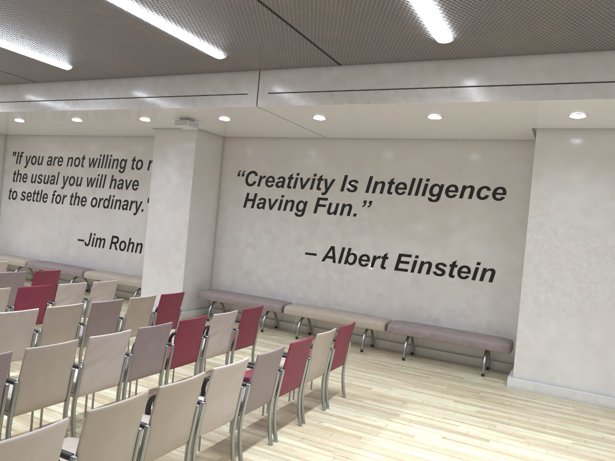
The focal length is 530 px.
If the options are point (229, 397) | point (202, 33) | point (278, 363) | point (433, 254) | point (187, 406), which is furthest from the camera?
point (433, 254)

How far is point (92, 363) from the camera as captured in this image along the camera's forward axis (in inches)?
171

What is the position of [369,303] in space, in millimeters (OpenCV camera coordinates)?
(1056, 1231, 9044)

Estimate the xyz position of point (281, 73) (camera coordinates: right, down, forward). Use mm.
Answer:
(-353, -2127, 7192)

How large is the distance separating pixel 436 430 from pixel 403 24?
13.3ft

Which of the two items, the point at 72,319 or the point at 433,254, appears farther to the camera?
the point at 433,254

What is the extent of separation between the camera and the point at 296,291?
968 centimetres

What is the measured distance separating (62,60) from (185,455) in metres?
6.40

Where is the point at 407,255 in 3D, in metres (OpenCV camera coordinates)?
(1.65, 0.40, 8.78)

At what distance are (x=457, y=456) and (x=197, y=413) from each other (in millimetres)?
2498

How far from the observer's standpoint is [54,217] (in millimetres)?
12613

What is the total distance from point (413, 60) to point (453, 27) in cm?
114

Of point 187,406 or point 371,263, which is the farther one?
point 371,263

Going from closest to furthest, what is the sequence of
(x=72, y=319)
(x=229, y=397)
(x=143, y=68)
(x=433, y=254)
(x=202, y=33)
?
1. (x=229, y=397)
2. (x=72, y=319)
3. (x=202, y=33)
4. (x=143, y=68)
5. (x=433, y=254)

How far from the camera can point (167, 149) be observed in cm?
1003

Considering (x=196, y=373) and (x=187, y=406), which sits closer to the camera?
(x=187, y=406)

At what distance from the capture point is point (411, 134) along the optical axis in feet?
27.4

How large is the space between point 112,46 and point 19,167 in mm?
7915

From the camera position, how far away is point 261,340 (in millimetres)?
8664

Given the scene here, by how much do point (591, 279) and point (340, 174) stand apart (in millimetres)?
4296

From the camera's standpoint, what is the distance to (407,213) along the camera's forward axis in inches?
346

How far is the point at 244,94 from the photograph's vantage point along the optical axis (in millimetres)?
7515

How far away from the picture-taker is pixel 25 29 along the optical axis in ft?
21.3
